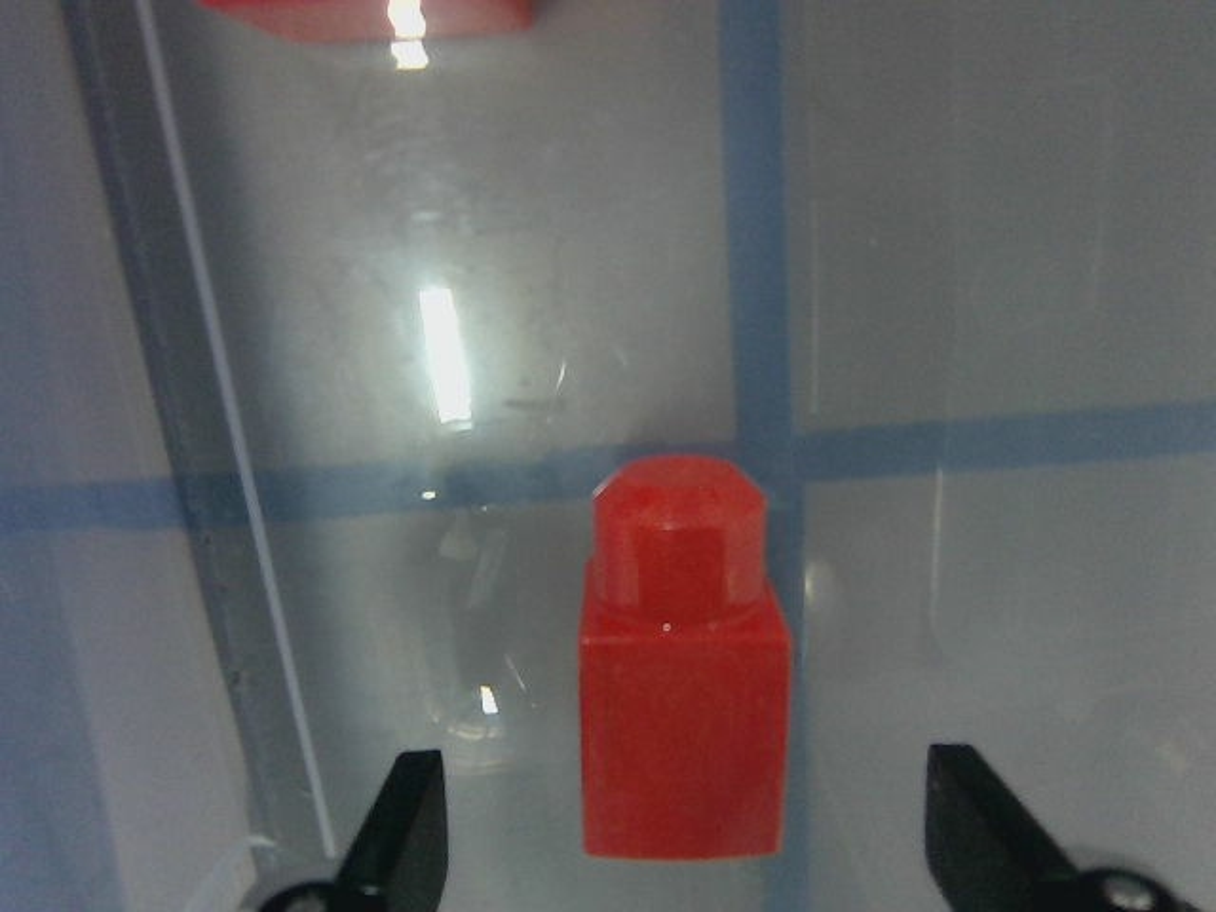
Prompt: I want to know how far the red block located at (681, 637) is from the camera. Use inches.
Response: 5.0 inches

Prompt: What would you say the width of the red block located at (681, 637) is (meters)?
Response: 0.030 meters

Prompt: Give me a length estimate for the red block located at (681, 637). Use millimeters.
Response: 62 millimeters

